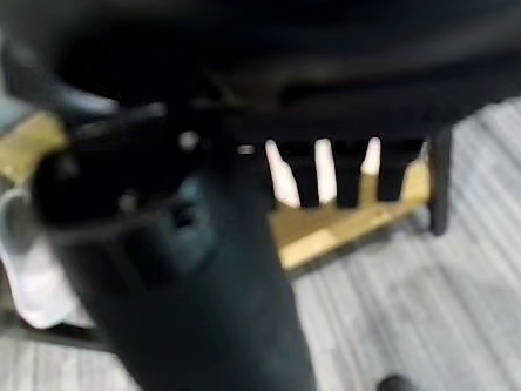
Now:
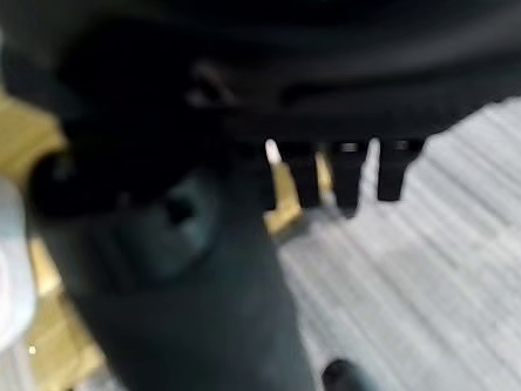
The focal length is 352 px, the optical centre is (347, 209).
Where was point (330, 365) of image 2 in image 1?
[387, 379]
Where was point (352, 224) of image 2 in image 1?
[439, 242]
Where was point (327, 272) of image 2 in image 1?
[403, 284]
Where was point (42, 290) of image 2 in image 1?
hidden
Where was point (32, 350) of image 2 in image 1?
hidden
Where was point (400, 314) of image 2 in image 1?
[473, 346]
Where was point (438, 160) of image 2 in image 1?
out of view
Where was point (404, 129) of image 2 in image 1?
on the gripper
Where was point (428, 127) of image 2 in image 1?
on the gripper
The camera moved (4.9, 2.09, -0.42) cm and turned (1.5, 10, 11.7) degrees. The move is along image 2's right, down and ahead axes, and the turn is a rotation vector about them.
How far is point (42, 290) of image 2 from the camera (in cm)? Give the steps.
In image 1: hidden, so can't triangulate
Depth by eye ≈ 36.5 cm
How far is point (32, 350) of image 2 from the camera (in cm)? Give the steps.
In image 1: hidden, so can't triangulate
Depth by eye ≈ 50.4 cm
